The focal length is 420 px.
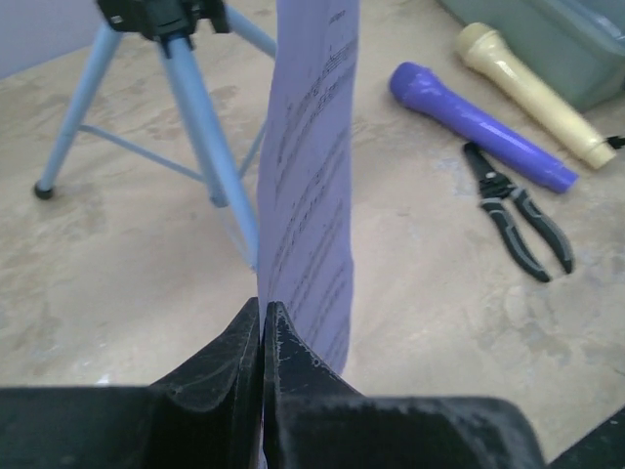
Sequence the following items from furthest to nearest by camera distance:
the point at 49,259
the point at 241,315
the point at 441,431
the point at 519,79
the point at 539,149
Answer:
the point at 519,79
the point at 539,149
the point at 49,259
the point at 241,315
the point at 441,431

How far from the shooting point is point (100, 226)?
1.476ft

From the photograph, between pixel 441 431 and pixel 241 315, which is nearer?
pixel 441 431

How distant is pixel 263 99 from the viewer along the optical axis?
53.7cm

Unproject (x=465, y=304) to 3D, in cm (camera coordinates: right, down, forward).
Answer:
(15.0, 6.9, 42.4)

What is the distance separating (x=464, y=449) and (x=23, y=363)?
46.6 centimetres

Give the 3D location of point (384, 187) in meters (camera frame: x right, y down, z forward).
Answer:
(0.080, -0.053, 0.482)

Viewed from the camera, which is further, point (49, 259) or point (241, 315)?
point (49, 259)

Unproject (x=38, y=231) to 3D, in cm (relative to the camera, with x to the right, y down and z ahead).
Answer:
(-30.2, -0.4, 44.5)

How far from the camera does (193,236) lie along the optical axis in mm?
448

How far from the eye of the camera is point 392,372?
0.392 m

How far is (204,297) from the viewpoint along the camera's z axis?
41.8 centimetres

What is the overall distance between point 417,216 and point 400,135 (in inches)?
4.38

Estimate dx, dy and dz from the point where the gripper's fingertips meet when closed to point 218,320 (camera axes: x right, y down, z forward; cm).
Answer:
(-7.7, 5.9, 26.0)

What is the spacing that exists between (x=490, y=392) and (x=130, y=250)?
0.380 meters

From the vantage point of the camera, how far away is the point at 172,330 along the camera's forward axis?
402 mm

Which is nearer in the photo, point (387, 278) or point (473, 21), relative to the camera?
point (387, 278)

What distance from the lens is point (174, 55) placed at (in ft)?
0.750

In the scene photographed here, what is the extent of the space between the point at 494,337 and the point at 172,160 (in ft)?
1.291

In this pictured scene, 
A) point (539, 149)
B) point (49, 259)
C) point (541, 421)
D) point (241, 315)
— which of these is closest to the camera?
point (241, 315)

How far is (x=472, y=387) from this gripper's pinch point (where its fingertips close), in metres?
0.312

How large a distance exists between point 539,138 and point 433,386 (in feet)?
1.071

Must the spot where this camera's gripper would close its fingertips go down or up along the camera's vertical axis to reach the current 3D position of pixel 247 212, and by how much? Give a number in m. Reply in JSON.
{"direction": "up", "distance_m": 0.040}

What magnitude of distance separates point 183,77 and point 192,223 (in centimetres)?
24.0

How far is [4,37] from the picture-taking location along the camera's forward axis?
1.689ft

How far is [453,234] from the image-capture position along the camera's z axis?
45.8cm

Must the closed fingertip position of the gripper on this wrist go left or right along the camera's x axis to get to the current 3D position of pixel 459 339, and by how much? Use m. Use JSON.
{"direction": "right", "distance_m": 0.155}
